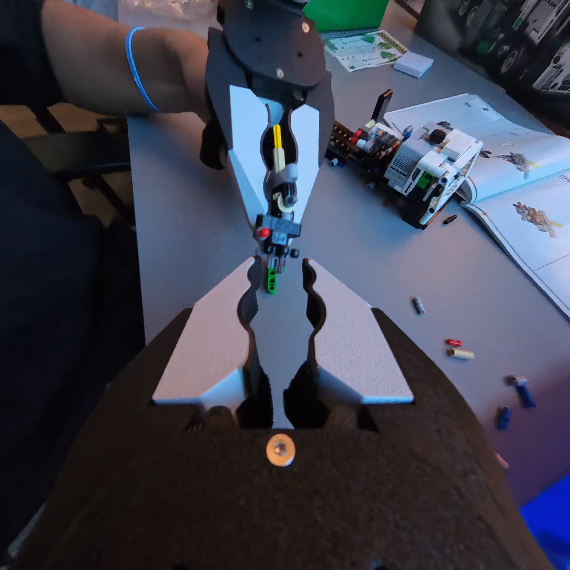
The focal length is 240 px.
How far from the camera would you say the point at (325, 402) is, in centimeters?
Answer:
7.5 centimeters
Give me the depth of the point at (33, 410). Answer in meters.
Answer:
0.210 meters
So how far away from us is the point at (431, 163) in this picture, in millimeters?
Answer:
215 millimeters
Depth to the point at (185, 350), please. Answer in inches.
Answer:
3.0 inches
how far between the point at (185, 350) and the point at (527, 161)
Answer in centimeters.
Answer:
41.5 centimeters
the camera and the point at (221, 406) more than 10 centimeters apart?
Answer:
no
